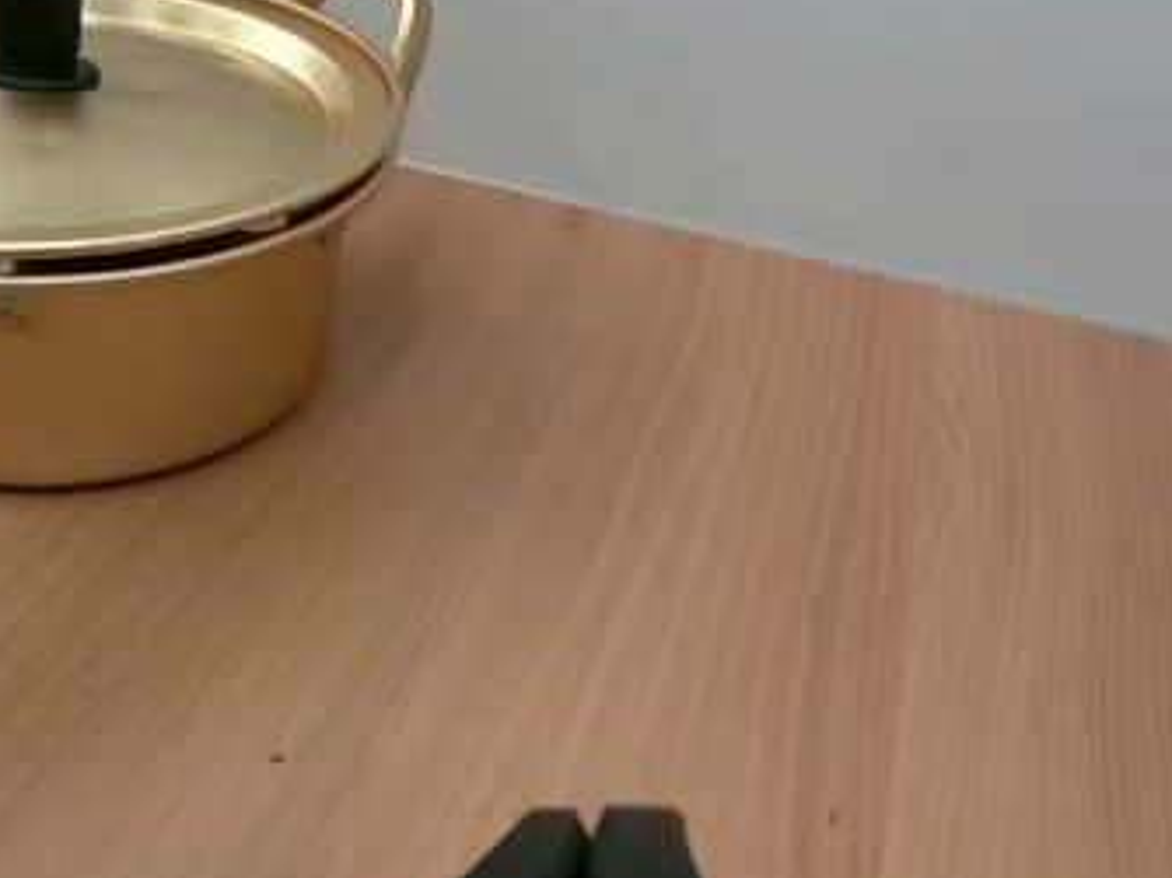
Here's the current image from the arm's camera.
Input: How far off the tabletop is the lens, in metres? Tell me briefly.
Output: The camera is at 0.218 m.
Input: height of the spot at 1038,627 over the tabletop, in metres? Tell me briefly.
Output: Its height is 0.000 m.
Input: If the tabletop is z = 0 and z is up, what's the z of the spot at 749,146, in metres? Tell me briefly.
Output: It's 0.036 m up.
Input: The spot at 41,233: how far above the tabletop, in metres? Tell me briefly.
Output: Its height is 0.075 m.
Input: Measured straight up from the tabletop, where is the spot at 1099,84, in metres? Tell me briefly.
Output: It's 0.083 m up.
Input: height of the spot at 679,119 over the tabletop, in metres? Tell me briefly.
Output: Its height is 0.039 m.
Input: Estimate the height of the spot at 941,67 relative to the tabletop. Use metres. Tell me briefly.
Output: Its height is 0.077 m.
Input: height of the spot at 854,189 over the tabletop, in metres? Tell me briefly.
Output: Its height is 0.029 m.
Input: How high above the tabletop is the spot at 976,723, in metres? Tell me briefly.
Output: It's 0.000 m up.
